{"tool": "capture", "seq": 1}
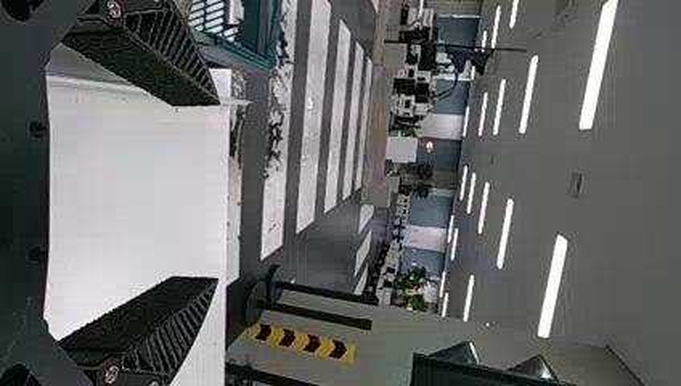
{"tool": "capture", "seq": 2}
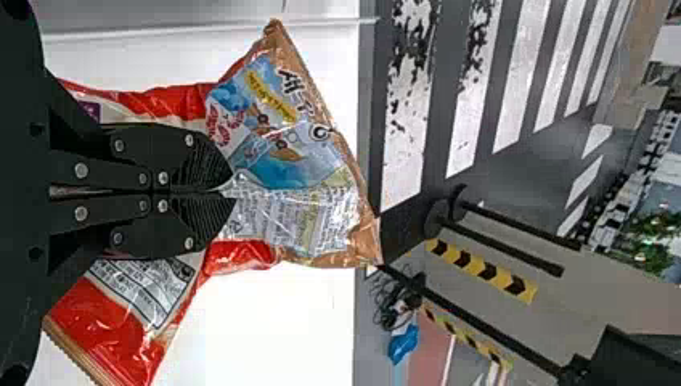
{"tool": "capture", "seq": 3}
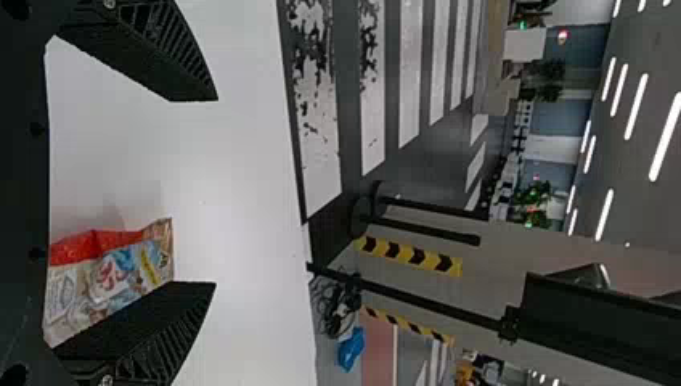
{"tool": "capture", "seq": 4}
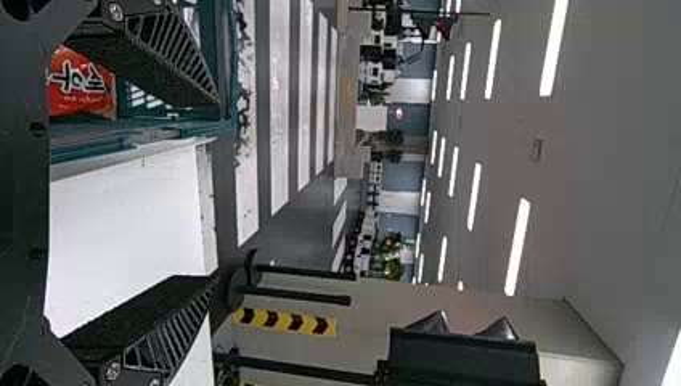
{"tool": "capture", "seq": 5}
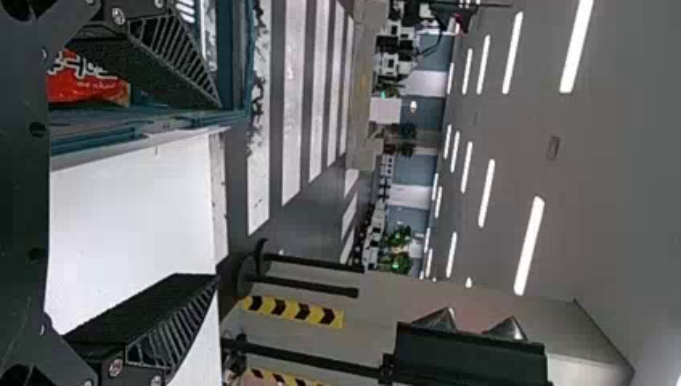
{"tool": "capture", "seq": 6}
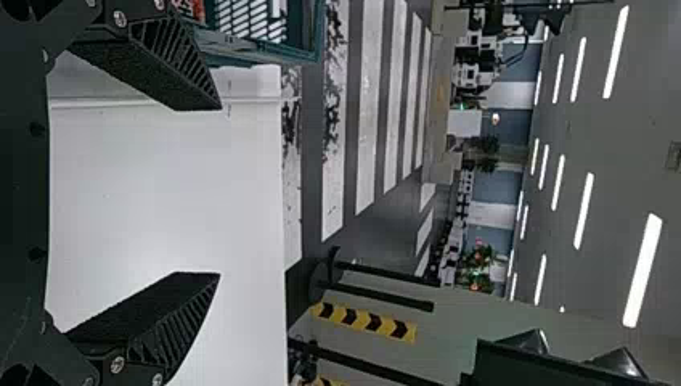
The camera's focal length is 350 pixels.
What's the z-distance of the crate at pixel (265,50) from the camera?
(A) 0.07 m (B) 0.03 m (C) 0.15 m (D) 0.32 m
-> (D)
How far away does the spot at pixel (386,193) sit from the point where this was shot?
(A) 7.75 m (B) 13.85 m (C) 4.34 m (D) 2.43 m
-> (C)
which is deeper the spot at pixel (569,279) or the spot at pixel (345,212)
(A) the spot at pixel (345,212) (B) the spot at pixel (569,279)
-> (B)
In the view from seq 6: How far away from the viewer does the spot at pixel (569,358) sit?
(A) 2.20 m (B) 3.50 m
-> (A)
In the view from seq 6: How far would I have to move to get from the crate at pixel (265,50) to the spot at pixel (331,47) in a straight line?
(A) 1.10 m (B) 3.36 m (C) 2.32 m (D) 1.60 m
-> (C)
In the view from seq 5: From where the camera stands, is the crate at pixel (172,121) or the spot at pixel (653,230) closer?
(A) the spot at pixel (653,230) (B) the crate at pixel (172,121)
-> (B)
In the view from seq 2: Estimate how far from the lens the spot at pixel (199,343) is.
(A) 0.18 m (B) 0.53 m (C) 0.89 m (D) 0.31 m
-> (B)
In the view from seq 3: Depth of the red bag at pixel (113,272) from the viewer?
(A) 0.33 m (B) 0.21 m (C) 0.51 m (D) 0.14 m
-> (A)
